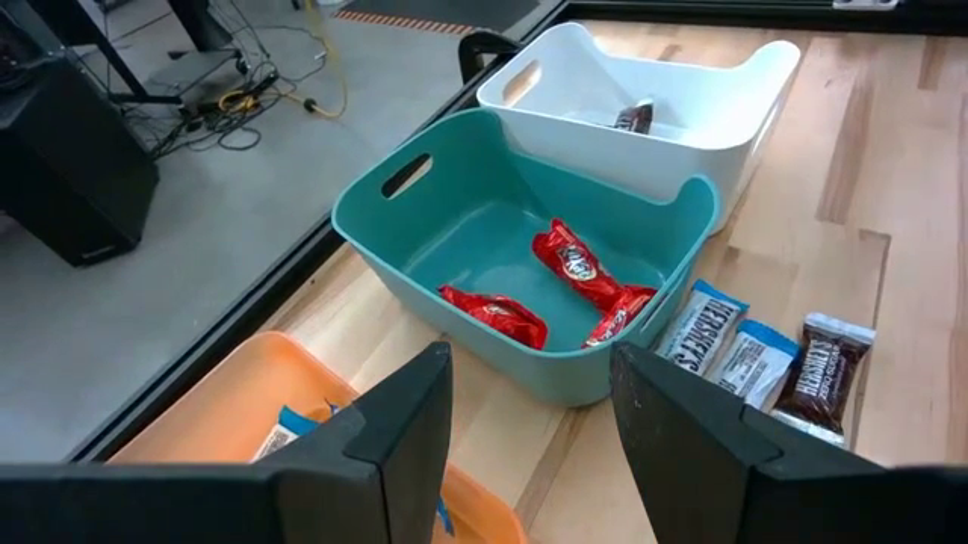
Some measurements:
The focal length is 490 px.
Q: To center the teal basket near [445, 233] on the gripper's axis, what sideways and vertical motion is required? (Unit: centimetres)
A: left: 4.4cm; down: 4.3cm
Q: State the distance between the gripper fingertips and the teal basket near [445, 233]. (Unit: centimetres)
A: roughly 27.7cm
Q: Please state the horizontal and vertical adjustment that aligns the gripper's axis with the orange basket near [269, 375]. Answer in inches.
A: left: 5.2in; down: 3.5in
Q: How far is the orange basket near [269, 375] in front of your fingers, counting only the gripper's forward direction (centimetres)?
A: roughly 14.0cm
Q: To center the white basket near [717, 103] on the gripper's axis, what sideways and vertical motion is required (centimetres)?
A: right: 16.7cm; up: 5.3cm
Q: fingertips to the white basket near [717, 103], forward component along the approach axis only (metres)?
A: roughly 0.305m
